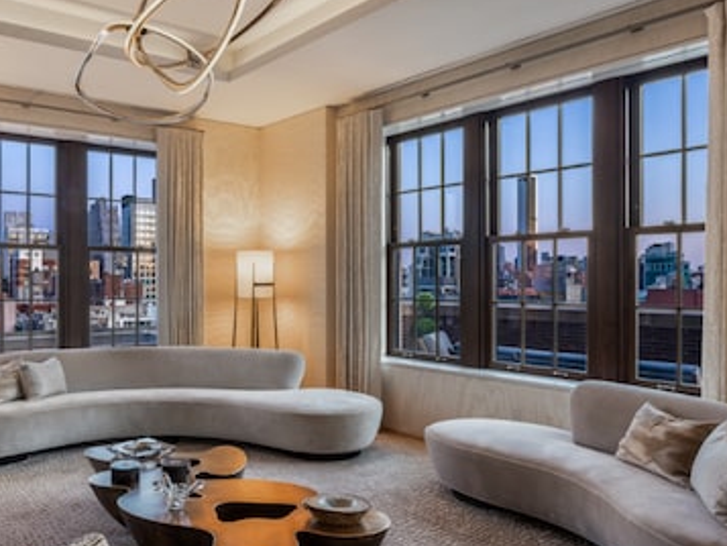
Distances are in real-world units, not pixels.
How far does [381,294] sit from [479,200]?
1152 mm

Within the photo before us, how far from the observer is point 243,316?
6910 mm

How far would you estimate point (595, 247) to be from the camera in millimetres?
4997

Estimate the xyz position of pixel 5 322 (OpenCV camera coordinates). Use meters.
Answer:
(-3.22, 0.44, 5.59)

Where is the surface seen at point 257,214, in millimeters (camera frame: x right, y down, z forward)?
(-1140, -608, 7060)

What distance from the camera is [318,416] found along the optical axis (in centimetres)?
484

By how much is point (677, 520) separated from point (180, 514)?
2070mm

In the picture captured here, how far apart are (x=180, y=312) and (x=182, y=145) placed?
63.8 inches

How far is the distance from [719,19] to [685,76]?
58 cm

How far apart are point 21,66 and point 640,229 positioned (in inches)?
182

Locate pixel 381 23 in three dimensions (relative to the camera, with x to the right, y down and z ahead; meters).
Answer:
(0.09, -1.60, 4.52)

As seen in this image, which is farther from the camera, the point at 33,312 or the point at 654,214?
the point at 33,312

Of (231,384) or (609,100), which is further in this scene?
(231,384)

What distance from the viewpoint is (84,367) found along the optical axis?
5465 mm

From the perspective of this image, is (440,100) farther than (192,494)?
Yes

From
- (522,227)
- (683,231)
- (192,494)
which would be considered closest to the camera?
(192,494)

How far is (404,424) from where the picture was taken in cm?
588

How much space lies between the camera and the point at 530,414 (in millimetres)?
5041

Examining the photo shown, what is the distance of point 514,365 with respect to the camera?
5394mm

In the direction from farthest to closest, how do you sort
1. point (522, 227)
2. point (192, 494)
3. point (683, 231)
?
point (522, 227) → point (683, 231) → point (192, 494)

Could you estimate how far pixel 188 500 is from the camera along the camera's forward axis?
2999 millimetres

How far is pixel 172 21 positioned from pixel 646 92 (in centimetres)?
327

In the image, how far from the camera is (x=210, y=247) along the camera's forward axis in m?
6.72
